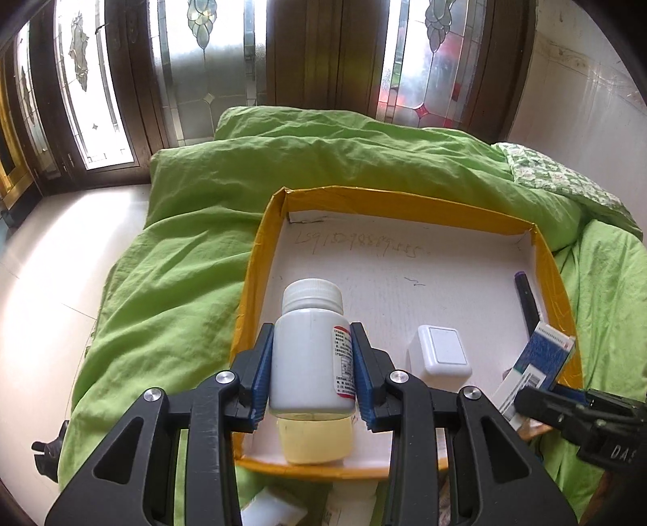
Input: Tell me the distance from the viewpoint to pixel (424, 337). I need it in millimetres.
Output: Around 158 millimetres.
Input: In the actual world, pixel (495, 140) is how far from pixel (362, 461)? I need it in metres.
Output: Roughly 1.156 metres in a straight line.
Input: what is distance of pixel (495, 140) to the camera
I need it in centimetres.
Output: That's 73.5 centimetres.
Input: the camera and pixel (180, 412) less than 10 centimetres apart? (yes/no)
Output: Yes
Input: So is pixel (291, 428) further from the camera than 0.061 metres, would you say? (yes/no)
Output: Yes
